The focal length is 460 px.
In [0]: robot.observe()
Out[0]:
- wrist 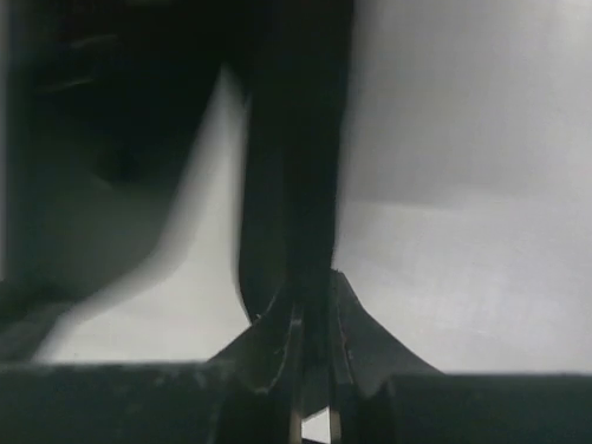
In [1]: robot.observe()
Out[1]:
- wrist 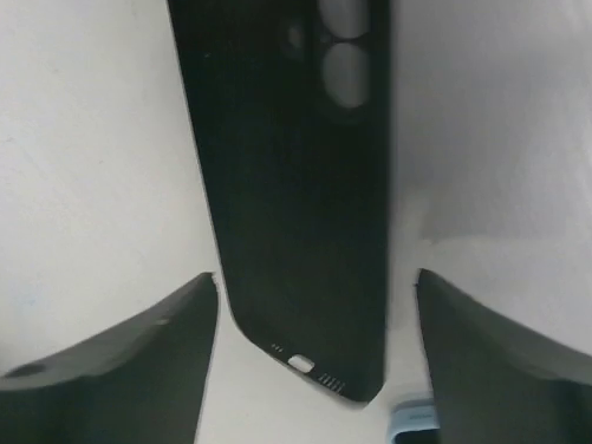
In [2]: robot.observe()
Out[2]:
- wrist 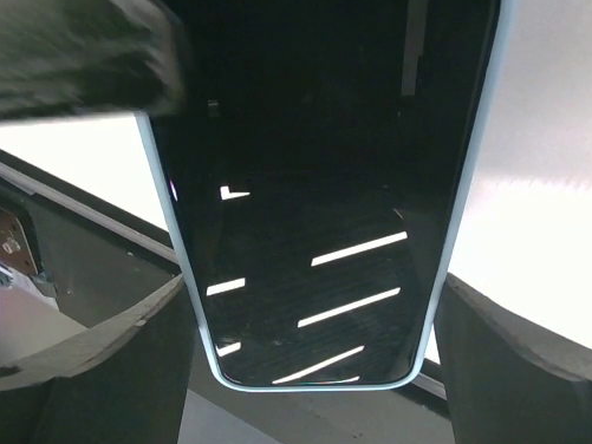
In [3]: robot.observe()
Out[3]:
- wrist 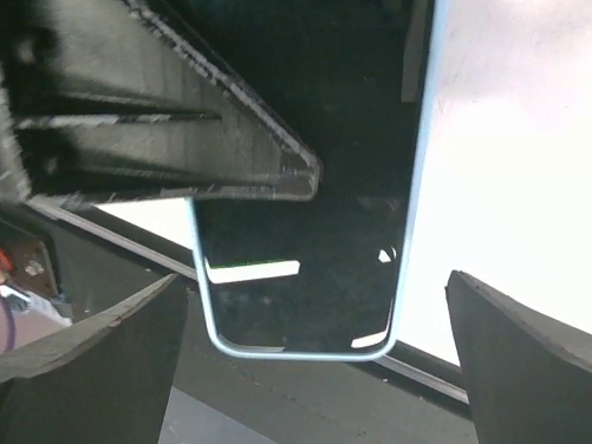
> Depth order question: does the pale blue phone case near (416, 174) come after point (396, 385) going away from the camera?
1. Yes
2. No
2
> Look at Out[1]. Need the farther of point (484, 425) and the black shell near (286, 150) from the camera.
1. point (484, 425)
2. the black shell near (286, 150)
2
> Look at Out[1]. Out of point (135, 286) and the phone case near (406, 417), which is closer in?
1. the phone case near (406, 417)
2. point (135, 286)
1
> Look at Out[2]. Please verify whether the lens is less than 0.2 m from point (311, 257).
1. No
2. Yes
2
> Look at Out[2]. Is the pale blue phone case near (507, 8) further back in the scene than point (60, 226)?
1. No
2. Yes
1
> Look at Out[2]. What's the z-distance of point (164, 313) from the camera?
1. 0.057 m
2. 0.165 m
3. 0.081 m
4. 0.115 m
4
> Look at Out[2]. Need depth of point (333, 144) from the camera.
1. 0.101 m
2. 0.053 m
1
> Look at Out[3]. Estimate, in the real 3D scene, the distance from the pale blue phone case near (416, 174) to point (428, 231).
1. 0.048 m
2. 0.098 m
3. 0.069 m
2
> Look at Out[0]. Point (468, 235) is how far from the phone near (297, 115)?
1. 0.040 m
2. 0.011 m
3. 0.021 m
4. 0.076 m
4
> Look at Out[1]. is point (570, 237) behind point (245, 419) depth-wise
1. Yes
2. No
2
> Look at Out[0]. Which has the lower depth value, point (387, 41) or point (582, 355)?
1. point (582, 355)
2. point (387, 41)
2
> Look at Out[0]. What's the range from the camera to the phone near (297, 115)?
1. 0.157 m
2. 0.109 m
1
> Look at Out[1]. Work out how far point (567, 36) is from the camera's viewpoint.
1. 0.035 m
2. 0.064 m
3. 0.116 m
3
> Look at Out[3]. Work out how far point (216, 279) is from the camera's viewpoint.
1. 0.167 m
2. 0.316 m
1
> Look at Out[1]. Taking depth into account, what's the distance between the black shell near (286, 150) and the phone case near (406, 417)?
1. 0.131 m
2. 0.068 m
1
